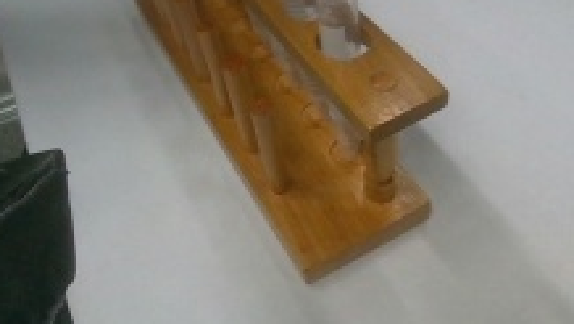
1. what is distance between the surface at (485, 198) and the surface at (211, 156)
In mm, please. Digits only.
142
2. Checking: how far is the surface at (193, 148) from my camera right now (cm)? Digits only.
31.6
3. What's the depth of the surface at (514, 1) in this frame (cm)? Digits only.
36.8
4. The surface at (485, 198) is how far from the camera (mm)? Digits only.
277
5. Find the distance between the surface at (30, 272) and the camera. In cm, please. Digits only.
7.3
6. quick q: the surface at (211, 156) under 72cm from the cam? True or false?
True.
